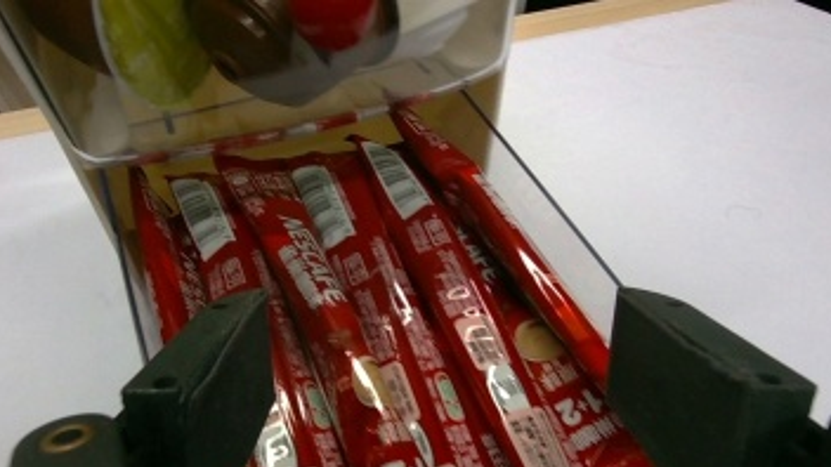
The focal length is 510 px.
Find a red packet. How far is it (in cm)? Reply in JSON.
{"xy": [454, 170], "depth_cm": 16.9}
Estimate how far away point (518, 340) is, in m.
0.157
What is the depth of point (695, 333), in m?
0.076
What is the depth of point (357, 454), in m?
0.119
